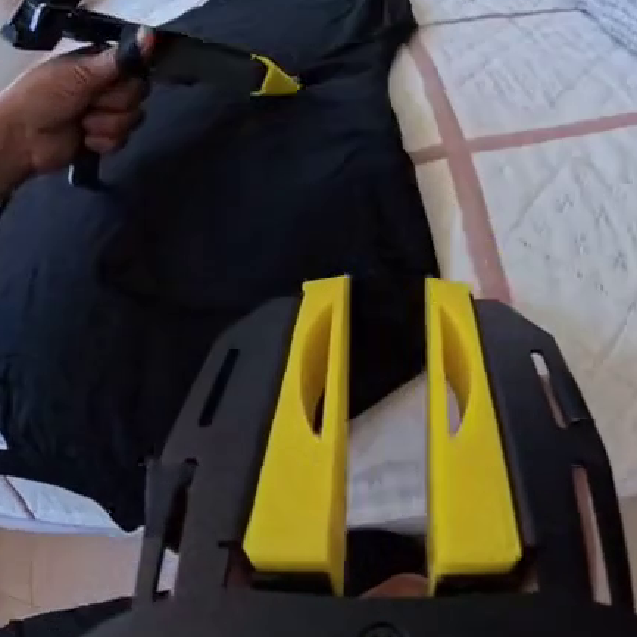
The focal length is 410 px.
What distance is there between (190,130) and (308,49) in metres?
0.152

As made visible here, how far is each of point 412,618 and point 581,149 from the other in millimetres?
259

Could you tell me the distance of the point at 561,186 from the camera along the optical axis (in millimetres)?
199

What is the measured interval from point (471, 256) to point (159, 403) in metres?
0.200

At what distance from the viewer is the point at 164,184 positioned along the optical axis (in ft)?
1.046

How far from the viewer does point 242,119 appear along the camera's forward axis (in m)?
0.323

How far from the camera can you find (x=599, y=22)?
27.6 cm

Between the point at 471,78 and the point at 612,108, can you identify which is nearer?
the point at 612,108

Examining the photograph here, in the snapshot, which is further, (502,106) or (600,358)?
(502,106)

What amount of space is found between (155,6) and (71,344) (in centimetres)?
121.3

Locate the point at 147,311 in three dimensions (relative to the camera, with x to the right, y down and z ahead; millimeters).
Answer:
(-112, -6, 263)

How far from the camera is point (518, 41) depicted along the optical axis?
0.292 metres

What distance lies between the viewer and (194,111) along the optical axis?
0.369 metres

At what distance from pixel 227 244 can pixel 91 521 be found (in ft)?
0.851

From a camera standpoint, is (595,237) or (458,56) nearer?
(595,237)

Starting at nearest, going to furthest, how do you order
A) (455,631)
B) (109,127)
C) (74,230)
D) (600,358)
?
(455,631) < (600,358) < (109,127) < (74,230)

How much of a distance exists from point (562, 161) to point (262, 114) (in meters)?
0.228

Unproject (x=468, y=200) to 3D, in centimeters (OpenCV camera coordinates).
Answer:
(8.2, -6.7, 21.7)

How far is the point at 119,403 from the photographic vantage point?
0.257 m

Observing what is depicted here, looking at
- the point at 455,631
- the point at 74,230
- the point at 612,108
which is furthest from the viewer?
the point at 74,230

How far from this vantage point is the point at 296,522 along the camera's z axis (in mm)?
65

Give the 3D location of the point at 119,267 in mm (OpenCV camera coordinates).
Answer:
(-148, -38, 292)

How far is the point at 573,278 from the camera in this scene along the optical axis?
0.178 meters
